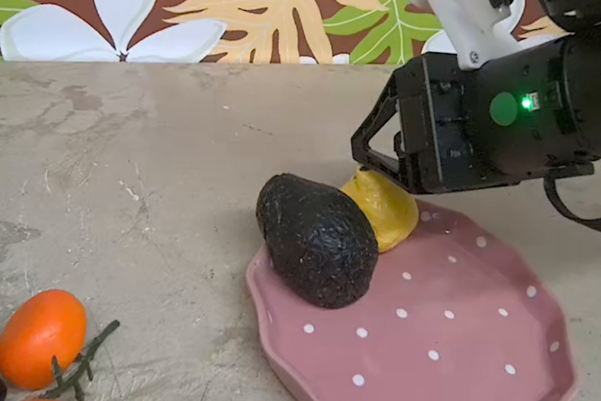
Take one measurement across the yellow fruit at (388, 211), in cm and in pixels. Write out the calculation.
Real span ≈ 5.0 cm
Opposite edges: (363, 170), (405, 238)
Span in pixels = √((405 − 363)² + (238 − 170)²) = 80 px
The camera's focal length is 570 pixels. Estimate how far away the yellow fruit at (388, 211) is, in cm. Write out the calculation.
Distance = focal length × real span / span in pixels = 570 × 5.0 / 80 = 35.6 cm
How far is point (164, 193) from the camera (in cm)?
41.8
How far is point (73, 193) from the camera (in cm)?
39.9
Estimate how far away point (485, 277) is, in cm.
39.0
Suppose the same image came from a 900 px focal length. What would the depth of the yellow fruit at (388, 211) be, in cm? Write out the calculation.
Distance = focal length × real span / span in pixels = 900 × 5.0 / 80 = 56.2 cm
